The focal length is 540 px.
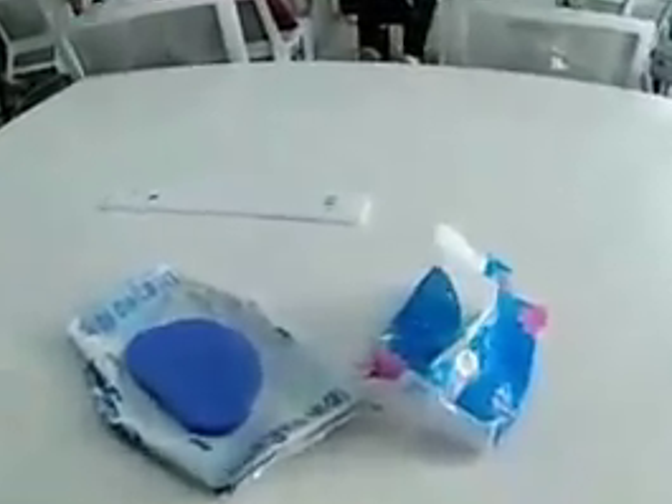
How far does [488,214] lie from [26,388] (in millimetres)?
455

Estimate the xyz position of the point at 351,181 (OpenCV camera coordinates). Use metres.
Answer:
(0.018, -0.079, 0.597)

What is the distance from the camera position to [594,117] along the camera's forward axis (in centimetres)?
77.5

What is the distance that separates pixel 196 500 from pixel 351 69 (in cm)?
86.3

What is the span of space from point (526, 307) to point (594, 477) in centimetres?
12.9

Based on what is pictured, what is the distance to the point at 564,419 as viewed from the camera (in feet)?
1.062

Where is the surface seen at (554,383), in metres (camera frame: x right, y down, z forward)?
(0.156, 0.088, 0.349)

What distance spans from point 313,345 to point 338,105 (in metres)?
0.519

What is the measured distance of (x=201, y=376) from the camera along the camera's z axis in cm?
34.7

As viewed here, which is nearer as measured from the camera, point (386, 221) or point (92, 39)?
point (386, 221)

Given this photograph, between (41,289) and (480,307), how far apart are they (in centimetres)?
38.8

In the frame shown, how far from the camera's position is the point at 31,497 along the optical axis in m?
0.272

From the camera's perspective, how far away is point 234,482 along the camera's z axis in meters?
0.278

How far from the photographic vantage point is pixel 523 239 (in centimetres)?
49.5

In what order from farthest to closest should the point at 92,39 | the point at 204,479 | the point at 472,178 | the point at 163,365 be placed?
the point at 92,39 > the point at 472,178 > the point at 163,365 > the point at 204,479

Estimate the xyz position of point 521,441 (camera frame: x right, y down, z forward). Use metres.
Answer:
(0.121, 0.115, 0.311)

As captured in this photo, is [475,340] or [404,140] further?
[404,140]

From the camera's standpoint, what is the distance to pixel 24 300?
43.9 cm

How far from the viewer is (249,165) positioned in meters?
0.644

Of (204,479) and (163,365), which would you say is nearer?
(204,479)

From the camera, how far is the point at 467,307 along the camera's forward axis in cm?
33.2

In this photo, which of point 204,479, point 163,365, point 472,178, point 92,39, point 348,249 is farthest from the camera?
point 92,39

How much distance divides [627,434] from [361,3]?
2.566 m
